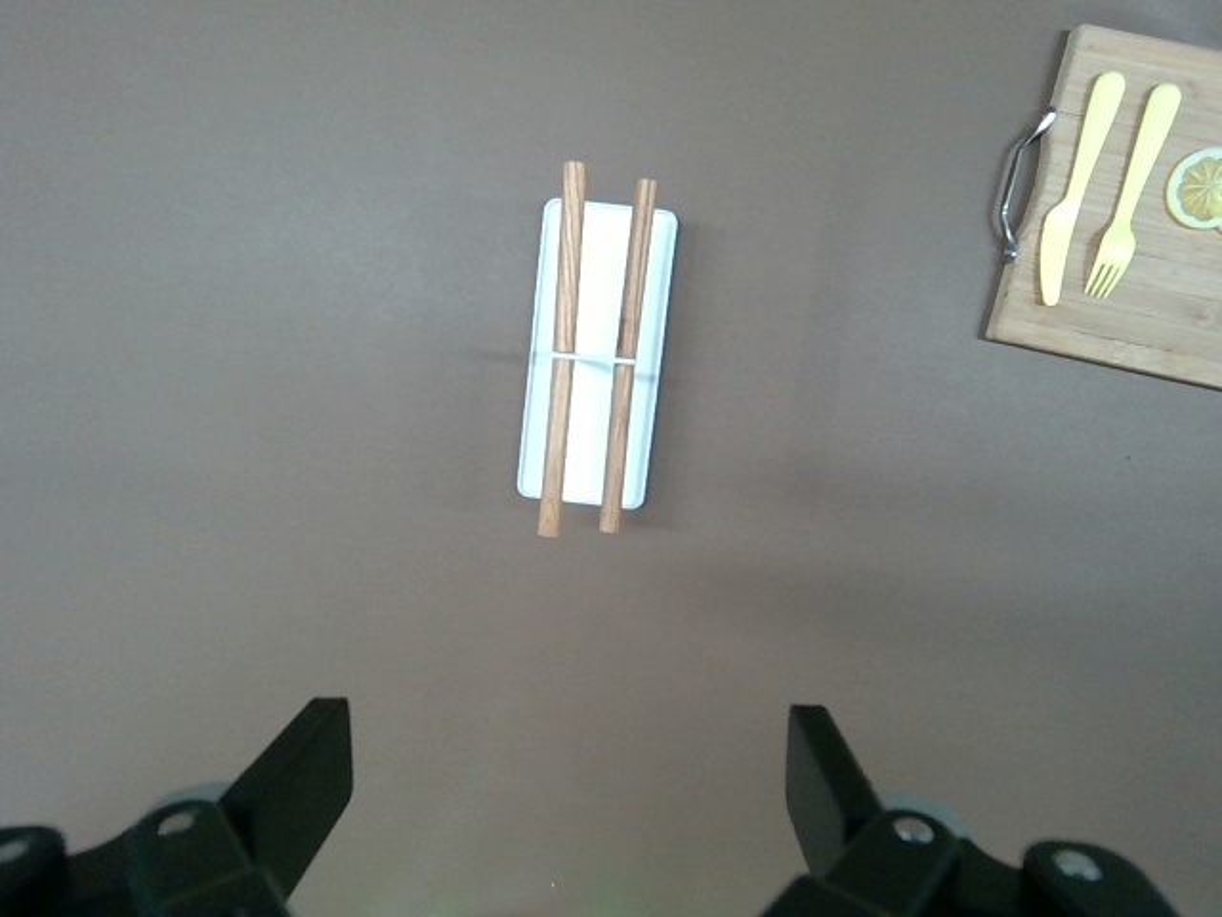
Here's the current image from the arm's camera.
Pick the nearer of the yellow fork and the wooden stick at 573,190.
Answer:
wooden stick
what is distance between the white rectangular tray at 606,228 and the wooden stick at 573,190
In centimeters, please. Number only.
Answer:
11.5
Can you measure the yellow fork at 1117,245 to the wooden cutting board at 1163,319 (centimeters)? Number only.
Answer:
7.3
